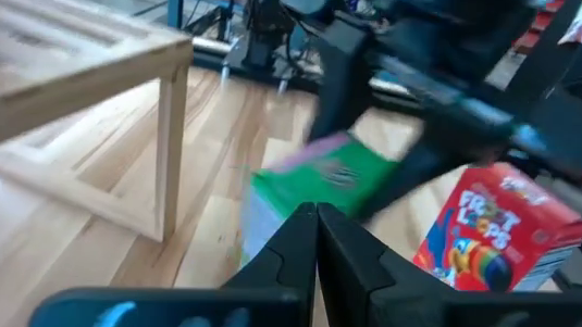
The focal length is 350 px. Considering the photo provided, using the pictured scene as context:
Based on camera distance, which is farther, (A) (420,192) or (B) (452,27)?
(A) (420,192)

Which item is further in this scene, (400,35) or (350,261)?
(400,35)

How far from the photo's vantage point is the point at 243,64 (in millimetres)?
636

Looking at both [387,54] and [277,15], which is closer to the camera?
[387,54]

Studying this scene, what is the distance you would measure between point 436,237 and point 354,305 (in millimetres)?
245

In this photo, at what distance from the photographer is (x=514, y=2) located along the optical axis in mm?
155

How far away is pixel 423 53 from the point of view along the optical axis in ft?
0.553

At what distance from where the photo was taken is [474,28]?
15.7 centimetres

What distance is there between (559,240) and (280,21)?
1.667ft

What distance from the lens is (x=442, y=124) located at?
6.18 inches

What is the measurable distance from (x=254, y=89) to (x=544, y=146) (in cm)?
51.6

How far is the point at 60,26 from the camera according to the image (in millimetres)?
177

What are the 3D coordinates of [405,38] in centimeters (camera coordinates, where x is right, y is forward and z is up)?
(5.6, 17.2, 6.1)

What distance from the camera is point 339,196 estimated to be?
168 millimetres

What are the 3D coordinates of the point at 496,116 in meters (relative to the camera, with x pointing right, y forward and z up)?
(0.086, 0.146, 0.020)

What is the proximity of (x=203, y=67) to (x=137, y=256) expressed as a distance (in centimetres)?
44.5

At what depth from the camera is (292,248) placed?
73mm

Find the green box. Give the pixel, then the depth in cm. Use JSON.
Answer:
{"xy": [320, 180], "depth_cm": 17.3}
